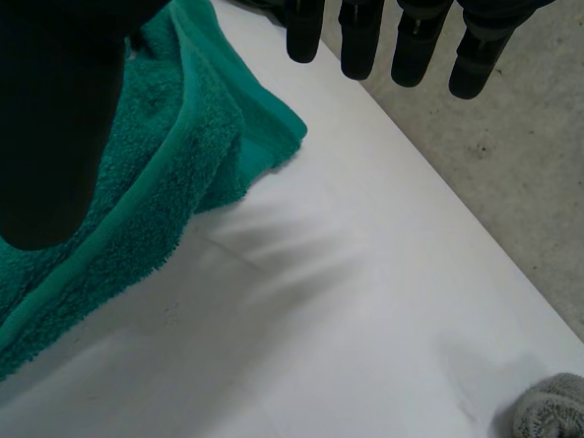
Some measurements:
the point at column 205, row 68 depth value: 22.1 centimetres.
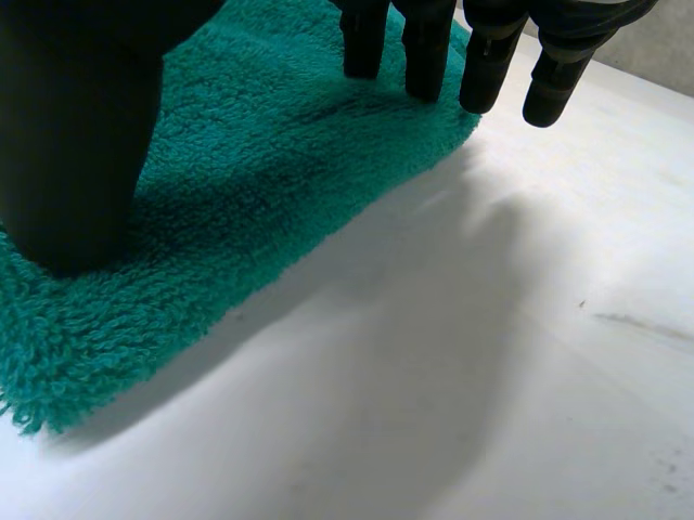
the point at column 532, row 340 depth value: 13.0 centimetres.
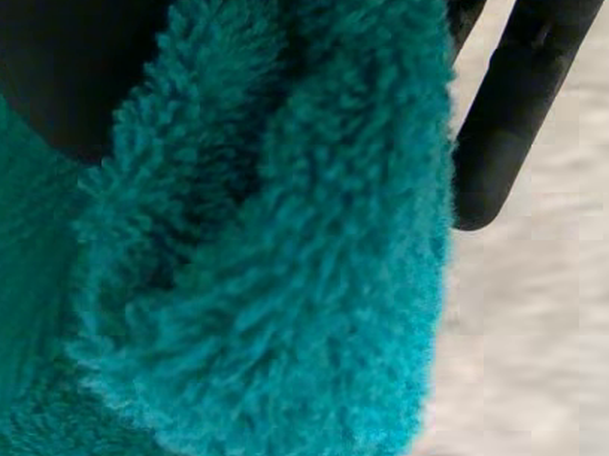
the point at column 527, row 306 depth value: 53.4 centimetres.
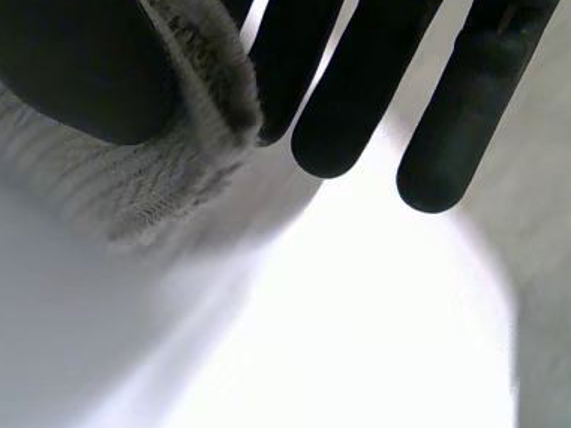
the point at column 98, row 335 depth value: 21.0 centimetres.
